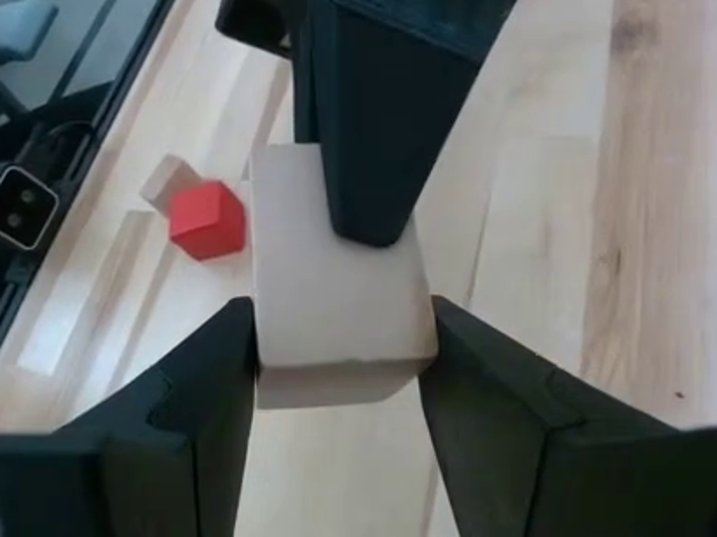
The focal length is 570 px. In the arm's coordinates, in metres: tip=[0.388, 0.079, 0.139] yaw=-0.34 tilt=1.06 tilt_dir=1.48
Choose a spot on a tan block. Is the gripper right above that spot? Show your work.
Tan block: at (342, 302)
Where the gripper would land: (333, 323)
Error right in the image ~ 0.007 m
Error up in the image ~ -0.005 m (measured in the arm's xy plane; from this camera angle, the point appears above the landing spot)
Image right, in the arm's axes = (cos(yaw), sin(yaw)) = (cos(-0.34), sin(-0.34)) = (0.943, -0.333)
Image up, in the arm's axes = (-sin(yaw), cos(yaw)) = (0.333, 0.943)
Move = error right * image right + error up * image up = 0.007 * (0.943, -0.333) + (-0.005) * (0.333, 0.943) = (0.005, -0.007) m
Goal = tip + move = (0.388, 0.079) + (0.005, -0.007) = (0.393, 0.072) m
Length of the move = sqrt(0.005**2 + (-0.007)**2) = 0.009 m
Lined up (within 0.02 m)? 0.009 < 0.02, so yes
